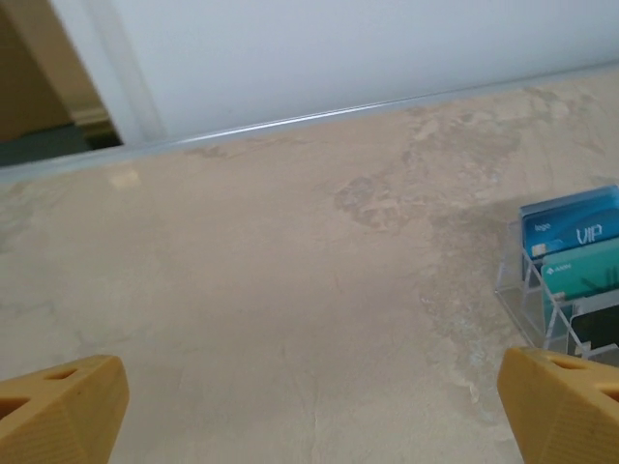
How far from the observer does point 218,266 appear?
35.7cm

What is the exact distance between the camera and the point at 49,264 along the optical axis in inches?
14.60

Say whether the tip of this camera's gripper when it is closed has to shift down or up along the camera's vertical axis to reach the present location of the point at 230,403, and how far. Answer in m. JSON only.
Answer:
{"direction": "down", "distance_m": 0.094}

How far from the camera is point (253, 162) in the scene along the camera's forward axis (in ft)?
1.48

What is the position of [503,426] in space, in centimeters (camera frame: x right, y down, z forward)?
(13.5, 13.5, 25.5)

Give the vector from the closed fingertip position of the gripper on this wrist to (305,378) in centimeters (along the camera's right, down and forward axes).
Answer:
(-0.1, 7.8, 19.1)

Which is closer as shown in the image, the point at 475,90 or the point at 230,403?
the point at 230,403

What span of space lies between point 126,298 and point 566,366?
0.34m

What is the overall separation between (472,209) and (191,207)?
0.29 meters

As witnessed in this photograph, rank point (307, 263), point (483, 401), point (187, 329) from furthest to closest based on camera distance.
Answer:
point (307, 263)
point (187, 329)
point (483, 401)

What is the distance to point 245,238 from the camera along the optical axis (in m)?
0.38

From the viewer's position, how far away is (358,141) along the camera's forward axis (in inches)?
18.34

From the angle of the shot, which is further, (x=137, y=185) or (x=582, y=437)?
(x=137, y=185)

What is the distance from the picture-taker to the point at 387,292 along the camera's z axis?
1.075ft

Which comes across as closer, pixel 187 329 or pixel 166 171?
pixel 187 329

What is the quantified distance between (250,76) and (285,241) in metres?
0.28

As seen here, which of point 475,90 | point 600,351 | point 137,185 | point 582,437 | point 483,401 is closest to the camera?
point 582,437

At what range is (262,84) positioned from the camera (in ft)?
1.78

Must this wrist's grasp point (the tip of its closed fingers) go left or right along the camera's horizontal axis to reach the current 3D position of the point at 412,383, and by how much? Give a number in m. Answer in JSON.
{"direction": "right", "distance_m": 0.078}

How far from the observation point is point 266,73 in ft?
1.74

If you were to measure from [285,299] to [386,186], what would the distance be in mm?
172

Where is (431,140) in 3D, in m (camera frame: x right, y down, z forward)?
(0.154, -0.108, 0.458)

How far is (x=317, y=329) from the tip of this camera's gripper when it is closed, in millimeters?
221

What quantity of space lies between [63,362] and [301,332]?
0.642 feet

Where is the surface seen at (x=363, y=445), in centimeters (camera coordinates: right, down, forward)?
(3.9, 14.6, 25.3)

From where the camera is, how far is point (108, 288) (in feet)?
1.14
